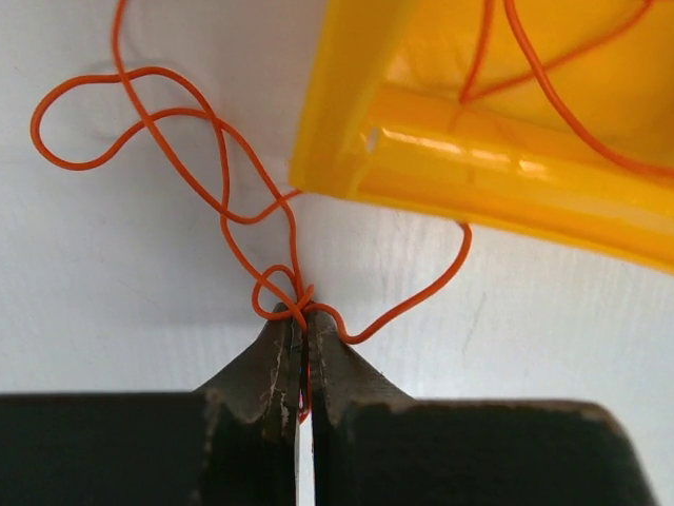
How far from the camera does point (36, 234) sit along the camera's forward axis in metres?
0.13

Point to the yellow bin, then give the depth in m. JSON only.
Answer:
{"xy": [533, 157], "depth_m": 0.093}

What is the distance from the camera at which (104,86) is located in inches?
4.63

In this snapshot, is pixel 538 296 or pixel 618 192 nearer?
pixel 618 192

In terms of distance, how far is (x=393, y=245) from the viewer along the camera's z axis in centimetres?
14.3

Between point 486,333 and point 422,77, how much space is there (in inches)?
3.44

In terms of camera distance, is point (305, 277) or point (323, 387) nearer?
point (323, 387)

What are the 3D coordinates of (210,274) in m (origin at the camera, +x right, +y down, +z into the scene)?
(-0.040, 0.007, 0.142)

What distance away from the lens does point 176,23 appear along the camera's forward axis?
113 mm

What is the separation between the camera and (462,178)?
93mm

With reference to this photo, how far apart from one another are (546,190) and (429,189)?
23mm

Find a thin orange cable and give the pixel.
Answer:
(174, 157)

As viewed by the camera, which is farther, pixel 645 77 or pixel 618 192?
pixel 645 77

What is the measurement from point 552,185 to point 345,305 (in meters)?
0.08

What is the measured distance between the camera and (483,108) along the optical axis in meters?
0.13

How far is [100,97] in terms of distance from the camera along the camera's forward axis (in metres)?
0.12

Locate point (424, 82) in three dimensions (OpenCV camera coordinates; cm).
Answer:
(2.3, -4.5, 12.2)

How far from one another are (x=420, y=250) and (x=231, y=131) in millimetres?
67

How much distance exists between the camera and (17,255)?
0.13m
